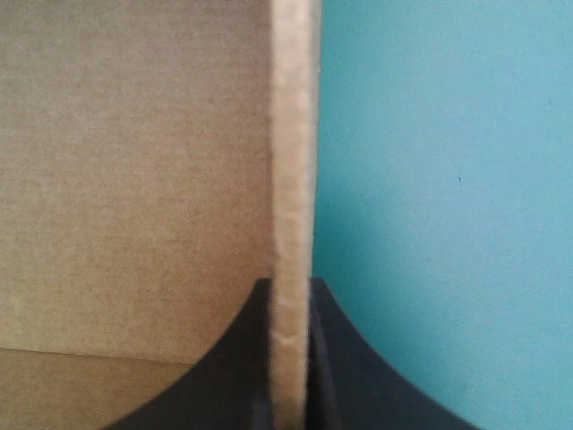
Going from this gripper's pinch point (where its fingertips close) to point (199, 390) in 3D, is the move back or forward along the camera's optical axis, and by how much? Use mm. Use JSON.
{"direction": "back", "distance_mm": 53}

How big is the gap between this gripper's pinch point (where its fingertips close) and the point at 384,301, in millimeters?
222

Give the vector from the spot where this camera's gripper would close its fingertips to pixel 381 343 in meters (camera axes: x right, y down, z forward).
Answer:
(0.068, 0.076, 0.200)

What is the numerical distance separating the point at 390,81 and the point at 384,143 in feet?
0.174

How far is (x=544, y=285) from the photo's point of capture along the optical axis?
0.305 m

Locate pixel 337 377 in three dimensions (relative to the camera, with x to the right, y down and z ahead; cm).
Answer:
(0.9, 3.1, 7.4)

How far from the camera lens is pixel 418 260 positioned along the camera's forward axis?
328mm

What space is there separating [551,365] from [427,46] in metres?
0.249

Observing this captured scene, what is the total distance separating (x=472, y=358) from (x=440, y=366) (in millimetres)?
22

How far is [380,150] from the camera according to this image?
1.151ft

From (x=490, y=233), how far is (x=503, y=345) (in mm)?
76

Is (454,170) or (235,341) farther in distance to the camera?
(454,170)

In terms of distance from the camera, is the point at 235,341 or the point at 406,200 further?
the point at 406,200

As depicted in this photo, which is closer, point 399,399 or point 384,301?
point 399,399

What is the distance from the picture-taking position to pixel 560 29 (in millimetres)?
336

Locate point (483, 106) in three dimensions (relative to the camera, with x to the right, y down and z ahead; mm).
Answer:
(151, -67, 339)

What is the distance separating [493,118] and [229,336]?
0.310 metres

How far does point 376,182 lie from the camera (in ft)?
1.137

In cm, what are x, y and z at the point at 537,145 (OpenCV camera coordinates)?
(18.3, -3.5, 32.4)

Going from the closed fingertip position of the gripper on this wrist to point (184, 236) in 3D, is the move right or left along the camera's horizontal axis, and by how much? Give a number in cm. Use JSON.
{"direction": "left", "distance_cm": 4.0}

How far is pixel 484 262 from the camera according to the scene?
317 mm

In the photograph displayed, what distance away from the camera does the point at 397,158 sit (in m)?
0.347

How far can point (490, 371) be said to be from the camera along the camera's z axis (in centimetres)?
30.2

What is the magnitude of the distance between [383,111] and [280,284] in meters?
0.304

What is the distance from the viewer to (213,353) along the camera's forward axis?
82mm
